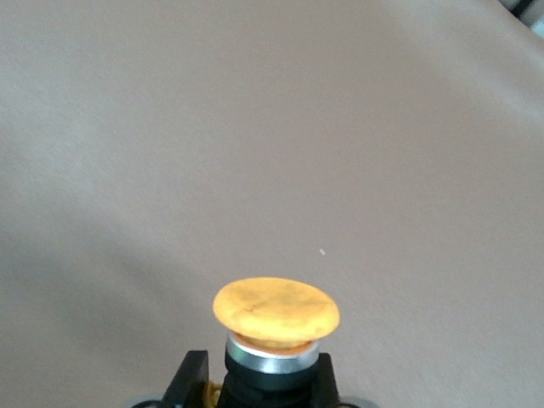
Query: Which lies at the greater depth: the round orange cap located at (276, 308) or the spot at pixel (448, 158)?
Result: The spot at pixel (448, 158) is farther.
